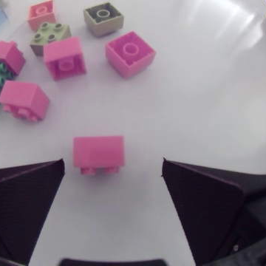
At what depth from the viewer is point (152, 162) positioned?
0.135 meters

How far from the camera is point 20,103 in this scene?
98mm

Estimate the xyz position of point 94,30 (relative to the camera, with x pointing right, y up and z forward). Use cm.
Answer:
(-3.7, 10.3, 14.3)

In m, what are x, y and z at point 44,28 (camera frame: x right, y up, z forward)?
(-0.084, 0.102, 0.123)

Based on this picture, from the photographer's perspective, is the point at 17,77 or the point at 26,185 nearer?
the point at 26,185

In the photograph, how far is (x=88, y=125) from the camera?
0.133 m

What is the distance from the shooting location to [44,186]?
3.01 inches

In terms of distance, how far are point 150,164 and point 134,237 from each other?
64 millimetres

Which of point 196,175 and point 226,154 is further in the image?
point 226,154

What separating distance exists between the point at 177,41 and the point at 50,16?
144 millimetres

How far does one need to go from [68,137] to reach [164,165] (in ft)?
0.256

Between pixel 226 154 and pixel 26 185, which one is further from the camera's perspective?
pixel 226 154

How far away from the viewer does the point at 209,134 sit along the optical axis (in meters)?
0.148

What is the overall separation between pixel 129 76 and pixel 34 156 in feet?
0.355

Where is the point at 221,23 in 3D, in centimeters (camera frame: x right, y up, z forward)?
(14.3, 16.2, 19.1)

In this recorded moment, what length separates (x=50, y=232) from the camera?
11.0 centimetres

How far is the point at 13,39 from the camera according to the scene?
13.9 cm

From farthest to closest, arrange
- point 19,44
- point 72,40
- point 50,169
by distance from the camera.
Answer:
1. point 19,44
2. point 72,40
3. point 50,169

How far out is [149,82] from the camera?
149mm

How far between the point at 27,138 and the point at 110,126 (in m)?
0.073

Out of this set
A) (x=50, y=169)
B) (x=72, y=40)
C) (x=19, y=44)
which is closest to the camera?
(x=50, y=169)

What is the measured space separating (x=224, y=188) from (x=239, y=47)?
0.749 ft

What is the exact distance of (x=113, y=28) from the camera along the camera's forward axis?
14.7cm
